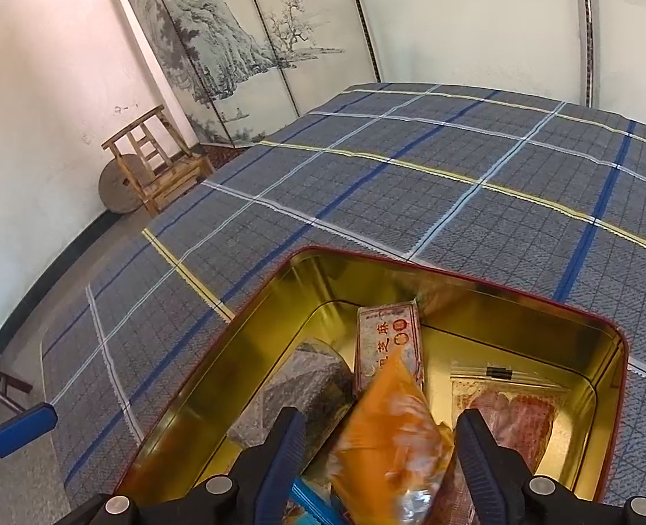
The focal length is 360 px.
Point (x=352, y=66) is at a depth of eight hundred fifty millimetres.
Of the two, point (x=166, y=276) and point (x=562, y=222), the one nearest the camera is point (x=562, y=222).
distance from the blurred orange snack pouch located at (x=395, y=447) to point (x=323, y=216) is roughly two hundred thirty-one millimetres
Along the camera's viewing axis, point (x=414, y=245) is two hundred fifty millimetres out.
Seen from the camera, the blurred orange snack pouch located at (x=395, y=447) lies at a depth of one hundred ten millimetres.
